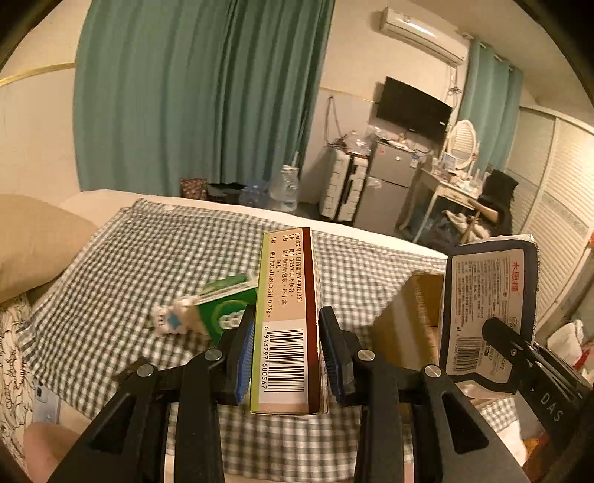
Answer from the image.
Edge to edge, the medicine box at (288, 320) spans 29 mm.
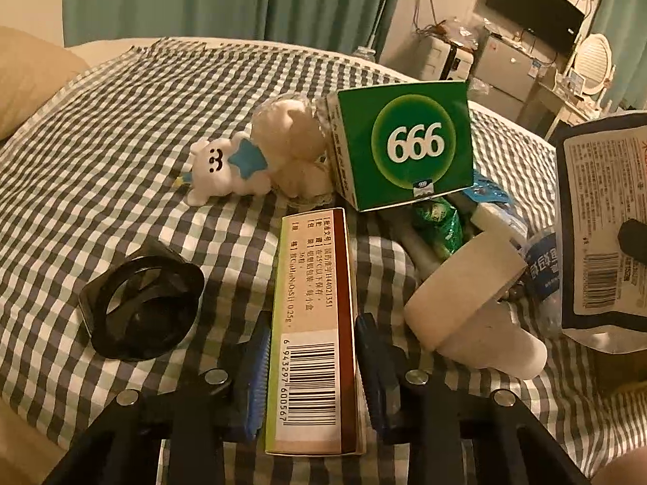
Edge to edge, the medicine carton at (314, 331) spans 29 mm.
